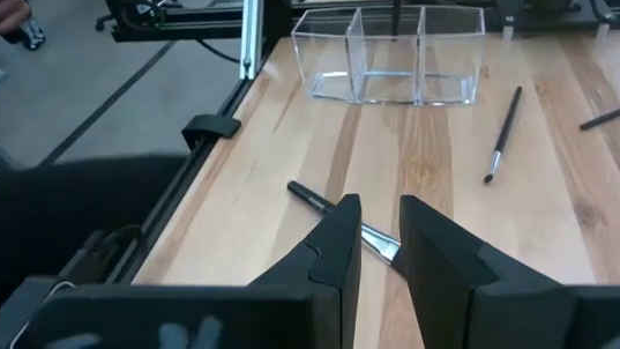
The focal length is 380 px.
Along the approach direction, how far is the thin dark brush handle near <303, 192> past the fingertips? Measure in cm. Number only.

18.0

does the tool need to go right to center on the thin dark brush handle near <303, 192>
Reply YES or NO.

NO

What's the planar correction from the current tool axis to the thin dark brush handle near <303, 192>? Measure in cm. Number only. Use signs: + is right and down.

(-4.5, 9.1)

